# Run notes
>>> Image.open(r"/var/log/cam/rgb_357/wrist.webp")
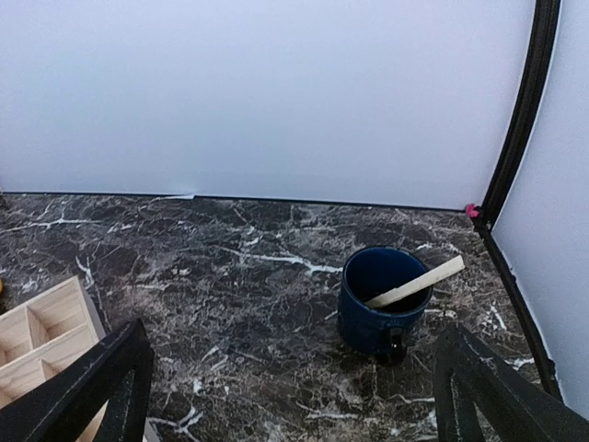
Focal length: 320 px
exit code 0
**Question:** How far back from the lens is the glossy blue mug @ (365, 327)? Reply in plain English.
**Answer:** 27.5 centimeters, roughly.

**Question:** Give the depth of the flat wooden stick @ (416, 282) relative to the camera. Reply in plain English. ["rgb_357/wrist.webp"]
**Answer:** The camera is 28.1 centimeters from the flat wooden stick @ (416, 282).

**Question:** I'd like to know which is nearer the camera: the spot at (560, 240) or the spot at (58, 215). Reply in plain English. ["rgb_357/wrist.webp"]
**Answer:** It looks like the spot at (560, 240) is nearer.

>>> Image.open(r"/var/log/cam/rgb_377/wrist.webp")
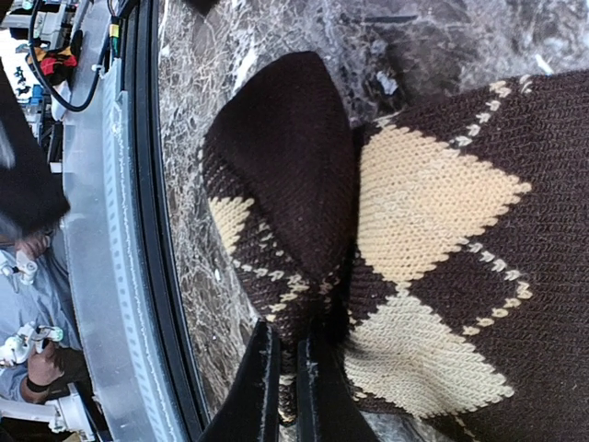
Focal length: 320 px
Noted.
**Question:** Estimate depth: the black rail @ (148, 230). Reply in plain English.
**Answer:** Depth: 19.3 centimeters.

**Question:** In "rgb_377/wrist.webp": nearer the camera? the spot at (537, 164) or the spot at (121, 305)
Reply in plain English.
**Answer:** The spot at (537, 164) sits closer.

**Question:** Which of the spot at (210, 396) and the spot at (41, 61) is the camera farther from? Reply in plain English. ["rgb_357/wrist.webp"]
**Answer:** The spot at (41, 61) is the farther one.

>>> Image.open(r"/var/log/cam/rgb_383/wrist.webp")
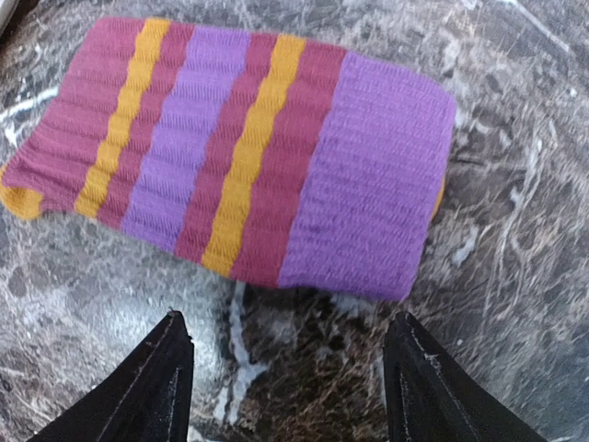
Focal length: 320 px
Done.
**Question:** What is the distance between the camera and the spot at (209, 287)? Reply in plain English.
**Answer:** Its depth is about 10.8 centimeters.

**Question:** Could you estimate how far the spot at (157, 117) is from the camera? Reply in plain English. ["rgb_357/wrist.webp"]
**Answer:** That's 47.9 centimeters.

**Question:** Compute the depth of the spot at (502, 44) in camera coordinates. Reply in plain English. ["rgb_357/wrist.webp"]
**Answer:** Approximately 35.3 centimeters.

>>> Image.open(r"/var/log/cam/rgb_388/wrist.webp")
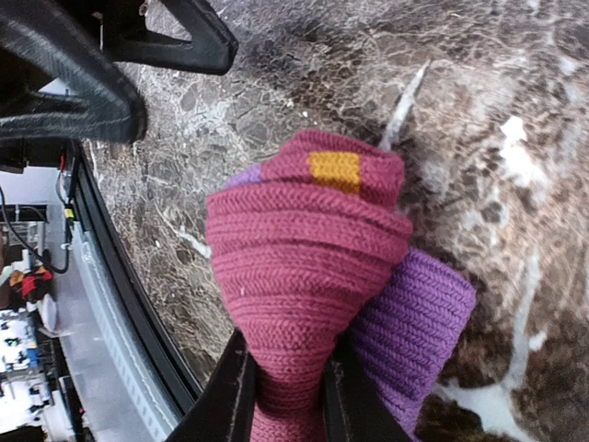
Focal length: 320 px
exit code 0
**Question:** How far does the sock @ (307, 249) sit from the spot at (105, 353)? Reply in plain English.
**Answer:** I'd say 31.7 centimeters.

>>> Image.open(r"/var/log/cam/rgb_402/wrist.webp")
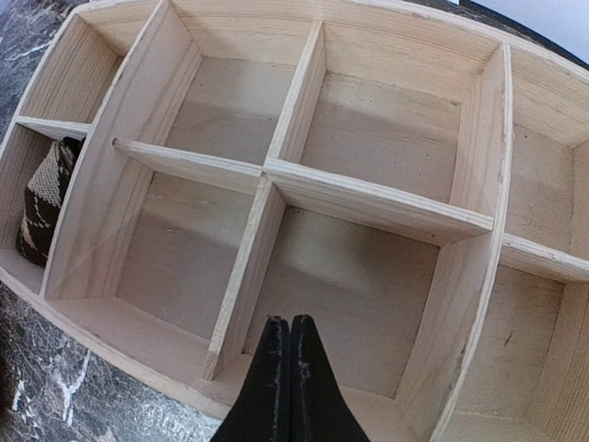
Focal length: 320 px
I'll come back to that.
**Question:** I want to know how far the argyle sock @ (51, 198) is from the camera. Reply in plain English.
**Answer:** Around 12.2 centimeters.

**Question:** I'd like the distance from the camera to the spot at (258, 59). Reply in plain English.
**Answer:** About 15.9 centimeters.

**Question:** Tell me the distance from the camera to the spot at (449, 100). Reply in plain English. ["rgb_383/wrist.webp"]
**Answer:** 8.8 centimeters.

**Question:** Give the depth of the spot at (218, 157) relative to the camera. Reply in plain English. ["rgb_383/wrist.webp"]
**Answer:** About 9.9 centimeters from the camera.

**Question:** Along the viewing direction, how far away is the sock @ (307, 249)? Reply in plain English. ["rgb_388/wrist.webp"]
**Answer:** It's roughly 6.2 centimeters from the lens.

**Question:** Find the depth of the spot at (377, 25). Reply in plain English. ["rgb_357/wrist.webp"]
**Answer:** The spot at (377, 25) sits about 37.0 centimeters away.

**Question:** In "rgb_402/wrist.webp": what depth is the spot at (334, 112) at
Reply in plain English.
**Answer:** 14.9 centimeters, roughly.

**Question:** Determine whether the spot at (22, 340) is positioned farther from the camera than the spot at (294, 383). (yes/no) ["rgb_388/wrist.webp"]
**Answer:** Yes

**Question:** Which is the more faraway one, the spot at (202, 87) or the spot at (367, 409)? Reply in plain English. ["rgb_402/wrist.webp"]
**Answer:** I'd go with the spot at (202, 87).

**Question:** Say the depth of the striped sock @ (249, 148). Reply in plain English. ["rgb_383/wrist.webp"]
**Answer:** 9.7 centimeters or so.

